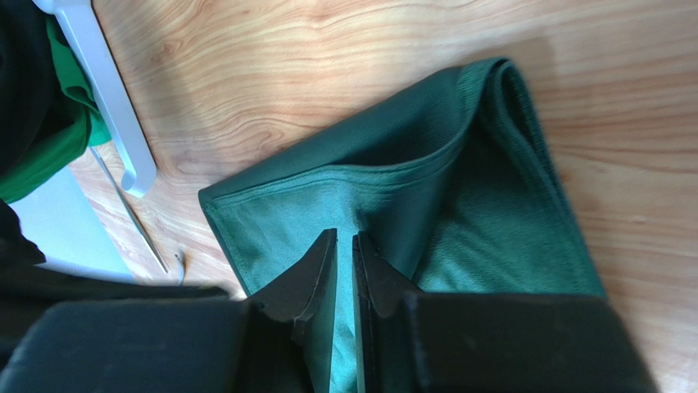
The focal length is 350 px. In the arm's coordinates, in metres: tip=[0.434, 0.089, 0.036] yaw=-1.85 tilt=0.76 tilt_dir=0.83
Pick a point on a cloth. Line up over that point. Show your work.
Cloth: pixel (428, 173)
Going straight down, the gripper lands at: (363, 220)
Error right in the image ≈ 0.028 m
Error up in the image ≈ 0.034 m
Image right, in the arm's axes = (cos(yaw), sin(yaw)) = (cos(-1.85), sin(-1.85)) = (-0.276, -0.961)
Image up, in the arm's axes = (-sin(yaw), cos(yaw)) = (0.961, -0.276)
Move = error right · image right + error up · image up = 0.028 · (-0.276, -0.961) + 0.034 · (0.961, -0.276) = (0.025, -0.036) m
Goal = tip + move = (0.434, 0.089) + (0.025, -0.036) = (0.459, 0.053) m
Length of the move = √(0.025² + (-0.036)²) = 0.044 m
Lined up before the move (within 0.02 m)? 0.044 ≥ 0.02, so no
